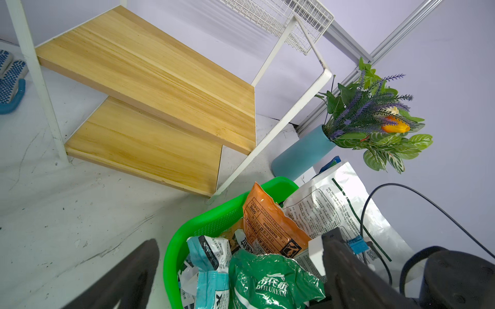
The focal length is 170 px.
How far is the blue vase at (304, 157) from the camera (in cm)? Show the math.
Physical span ~ 8.4 cm
Edges: (293, 144), (311, 166)
Span in the image = sqrt((311 - 293)**2 + (166 - 144)**2) = 28 px
Depth = focal length * physical span / span in the image = 170 * 8.4 / 28 = 51.0 cm
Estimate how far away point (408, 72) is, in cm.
60.2
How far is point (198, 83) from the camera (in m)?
0.308
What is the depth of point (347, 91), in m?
0.436
